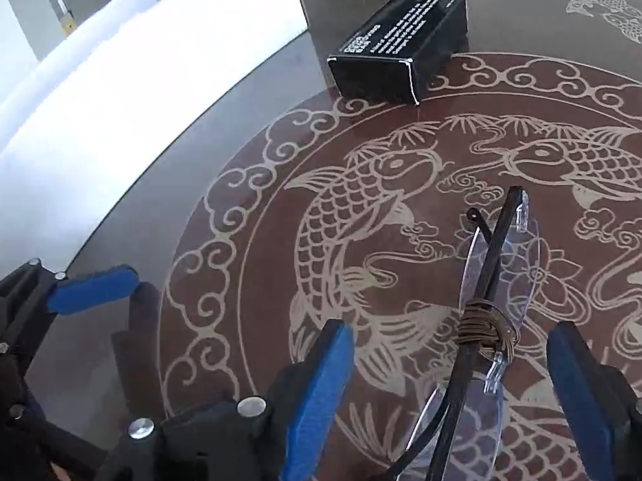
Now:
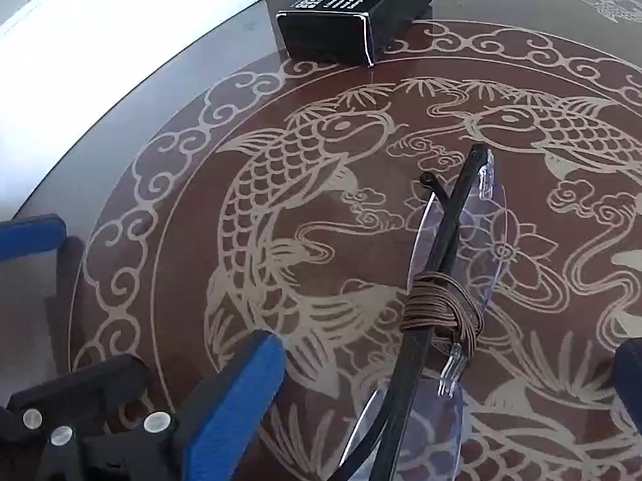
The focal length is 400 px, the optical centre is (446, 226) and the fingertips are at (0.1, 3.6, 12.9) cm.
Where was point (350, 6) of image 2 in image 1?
[395, 50]
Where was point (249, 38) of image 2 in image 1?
[299, 73]
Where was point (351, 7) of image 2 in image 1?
[396, 52]
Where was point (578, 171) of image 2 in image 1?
[602, 200]
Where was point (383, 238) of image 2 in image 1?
[437, 265]
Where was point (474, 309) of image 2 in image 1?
[512, 324]
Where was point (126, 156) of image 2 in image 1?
[195, 190]
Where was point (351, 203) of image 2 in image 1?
[409, 235]
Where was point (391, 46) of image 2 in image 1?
[434, 82]
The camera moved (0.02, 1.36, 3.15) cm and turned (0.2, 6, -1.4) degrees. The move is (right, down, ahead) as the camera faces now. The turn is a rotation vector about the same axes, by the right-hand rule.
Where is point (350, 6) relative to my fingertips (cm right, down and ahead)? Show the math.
Match in image 1: (395, 50)
Lens distortion: too large to triangulate
Depth ≈ 18.9 cm
Right of the camera ≈ -5.2 cm
Down from the camera ≈ -11.9 cm
From the fingertips = (right, down, depth) − fingertips = (-5.2, -11.9, 18.9) − (0.1, 3.6, 12.9) = (-5.3, -15.5, 6.0) cm
Would closing now pinch that exact spot? no
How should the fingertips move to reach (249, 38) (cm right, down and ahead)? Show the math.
Match in image 1: (299, 73)
Lens distortion: too large to triangulate
Depth ≈ 25.0 cm
Right of the camera ≈ -14.7 cm
Down from the camera ≈ -14.1 cm
From the fingertips = (right, down, depth) − fingertips = (-14.7, -14.1, 25.0) − (0.1, 3.6, 12.9) = (-14.8, -17.7, 12.1) cm
Would closing now pinch that exact spot? no
